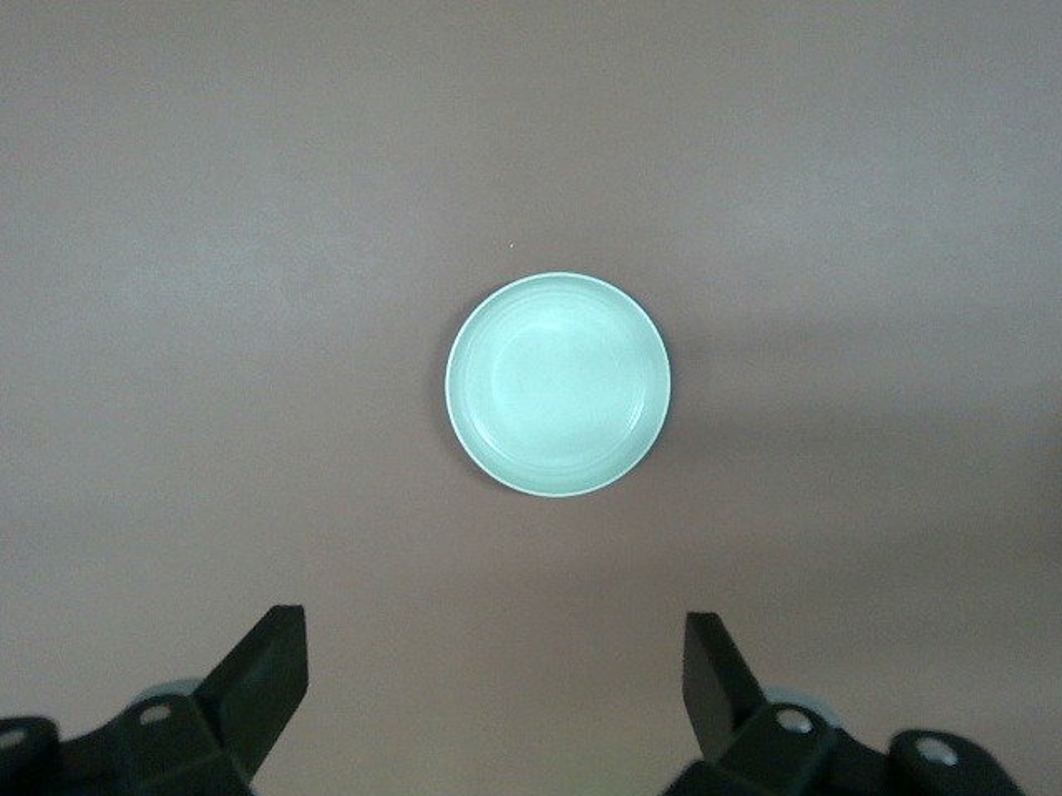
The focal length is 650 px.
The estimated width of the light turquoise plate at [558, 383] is 7.1 inches.
